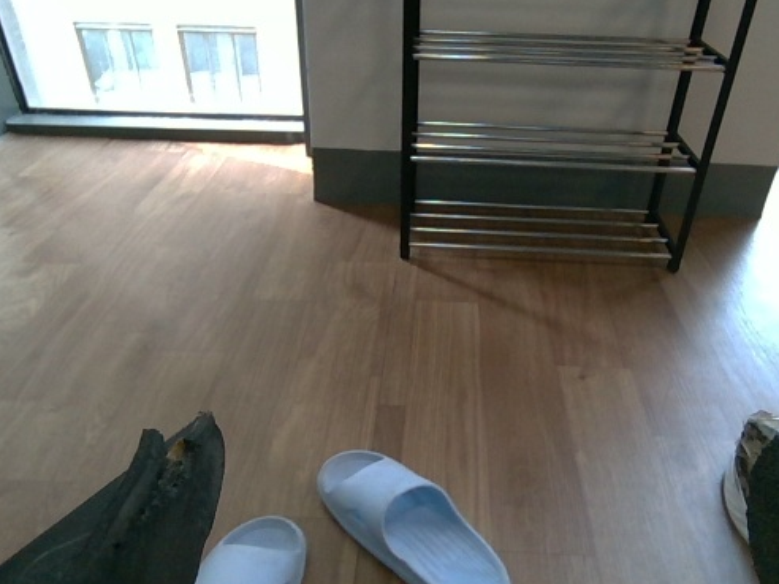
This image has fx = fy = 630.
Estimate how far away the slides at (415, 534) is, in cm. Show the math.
Real size ~ 9.1 cm
Edge pixels: (388, 567), (448, 498)
Size in pixels = sqrt((448 - 388)**2 + (567 - 498)**2) = 91 px
Distance from the camera = focal length * real size / size in pixels = 630 * 9.1 / 91 = 63.0 cm
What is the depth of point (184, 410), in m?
0.808
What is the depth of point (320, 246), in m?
1.185
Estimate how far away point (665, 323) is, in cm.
98.5
